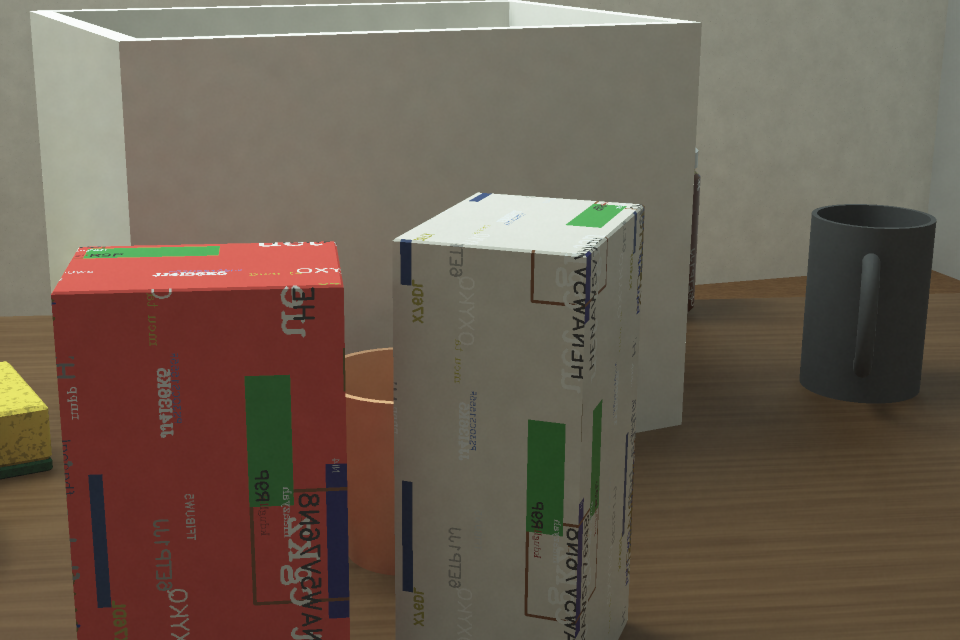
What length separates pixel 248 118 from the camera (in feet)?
2.090

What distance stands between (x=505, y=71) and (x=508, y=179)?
2.09 inches

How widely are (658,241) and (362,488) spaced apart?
241 millimetres

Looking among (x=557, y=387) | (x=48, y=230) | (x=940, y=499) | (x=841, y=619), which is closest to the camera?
(x=557, y=387)

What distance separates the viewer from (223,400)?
1.504 feet

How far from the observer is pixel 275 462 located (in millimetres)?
466

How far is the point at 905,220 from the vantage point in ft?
2.819

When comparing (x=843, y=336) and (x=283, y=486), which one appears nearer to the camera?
(x=283, y=486)

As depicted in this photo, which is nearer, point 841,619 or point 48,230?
point 841,619

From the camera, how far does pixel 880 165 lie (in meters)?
3.917

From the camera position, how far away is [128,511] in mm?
464

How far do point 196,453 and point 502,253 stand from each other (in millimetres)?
118

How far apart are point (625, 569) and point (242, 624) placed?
0.517ft

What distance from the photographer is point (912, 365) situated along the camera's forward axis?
835 millimetres

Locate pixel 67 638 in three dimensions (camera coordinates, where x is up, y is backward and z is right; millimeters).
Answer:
(-124, -557, -161)

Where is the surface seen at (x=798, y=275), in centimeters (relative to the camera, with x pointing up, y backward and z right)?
(12.2, -392.4, 87.5)

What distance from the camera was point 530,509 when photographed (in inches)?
18.79

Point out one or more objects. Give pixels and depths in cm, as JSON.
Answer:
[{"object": "mug", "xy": [866, 302], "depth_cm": 78.2}]
